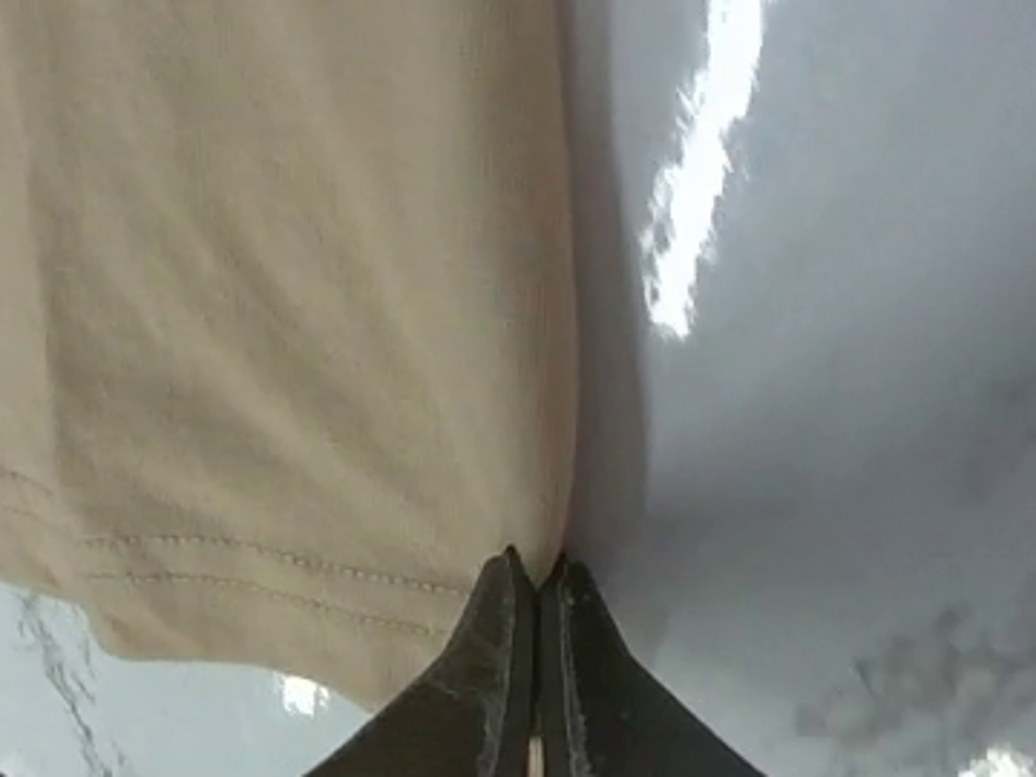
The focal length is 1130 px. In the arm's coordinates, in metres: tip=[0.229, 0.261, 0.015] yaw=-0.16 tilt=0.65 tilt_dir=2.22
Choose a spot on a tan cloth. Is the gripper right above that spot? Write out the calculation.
Tan cloth: at (105, 182)
Spot straight below the gripper: (558, 569)
Gap right in the picture ≈ -0.073 m
Gap up in the picture ≈ 0.046 m
Picture right, in the arm's axes = (cos(yaw), sin(yaw)) = (cos(-0.16), sin(-0.16)) = (0.987, -0.159)
Picture up, in the arm's axes = (-sin(yaw), cos(yaw)) = (0.159, 0.987)
Move = gap right * picture right + gap up * picture up = -0.073 * (0.987, -0.159) + 0.046 * (0.159, 0.987) = (-0.065, 0.057) m
Goal = tip + move = (0.229, 0.261) + (-0.065, 0.057) = (0.164, 0.318) m
Distance to move = sqrt((-0.065)^2 + 0.057^2) = 0.086 m
Lined up (within 0.02 m)? 0.086 >= 0.02, so no
